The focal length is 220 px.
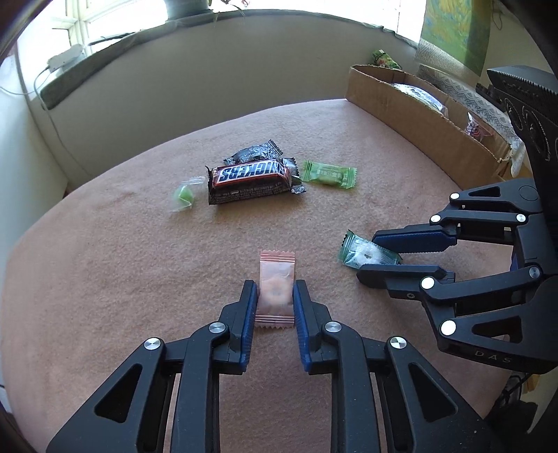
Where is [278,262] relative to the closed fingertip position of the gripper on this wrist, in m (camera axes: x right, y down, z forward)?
(0.002, -0.016, 0.000)

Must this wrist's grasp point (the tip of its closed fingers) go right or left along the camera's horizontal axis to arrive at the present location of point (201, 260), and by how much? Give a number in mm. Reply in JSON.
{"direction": "left", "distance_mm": 49}

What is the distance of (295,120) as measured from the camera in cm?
23.7

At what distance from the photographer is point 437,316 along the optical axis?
68mm

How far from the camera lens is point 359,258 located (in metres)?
0.131

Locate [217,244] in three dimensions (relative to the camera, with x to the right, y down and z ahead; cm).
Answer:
(-4.0, 0.8, 14.5)

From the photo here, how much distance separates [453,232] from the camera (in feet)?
0.313

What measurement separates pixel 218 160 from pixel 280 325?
0.161 metres

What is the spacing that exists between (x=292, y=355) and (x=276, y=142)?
19.6cm

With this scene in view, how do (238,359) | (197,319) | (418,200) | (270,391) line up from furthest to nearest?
(418,200)
(197,319)
(270,391)
(238,359)

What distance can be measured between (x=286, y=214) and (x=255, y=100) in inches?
23.46

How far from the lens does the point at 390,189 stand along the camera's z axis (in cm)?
17.2

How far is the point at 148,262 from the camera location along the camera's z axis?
0.446 ft

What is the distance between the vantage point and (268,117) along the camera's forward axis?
24.4 centimetres

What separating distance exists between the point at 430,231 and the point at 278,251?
0.099m

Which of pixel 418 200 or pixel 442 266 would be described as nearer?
pixel 442 266

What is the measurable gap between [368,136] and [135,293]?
0.917 feet

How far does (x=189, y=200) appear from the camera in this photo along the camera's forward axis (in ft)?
0.515

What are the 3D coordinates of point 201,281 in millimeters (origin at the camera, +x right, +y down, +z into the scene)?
(-47, 31, 129)

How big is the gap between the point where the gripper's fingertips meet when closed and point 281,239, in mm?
34

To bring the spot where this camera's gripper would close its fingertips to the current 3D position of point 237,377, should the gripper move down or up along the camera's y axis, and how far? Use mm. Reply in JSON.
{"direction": "down", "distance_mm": 43}

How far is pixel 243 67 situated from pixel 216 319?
2.131 ft

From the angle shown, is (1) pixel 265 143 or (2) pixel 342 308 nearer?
(2) pixel 342 308

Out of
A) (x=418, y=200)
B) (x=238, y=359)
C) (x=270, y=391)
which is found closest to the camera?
(x=238, y=359)

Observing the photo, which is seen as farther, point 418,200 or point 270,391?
point 418,200

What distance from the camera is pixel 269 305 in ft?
0.382

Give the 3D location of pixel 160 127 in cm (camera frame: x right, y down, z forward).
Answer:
(-32.9, -30.0, 49.9)
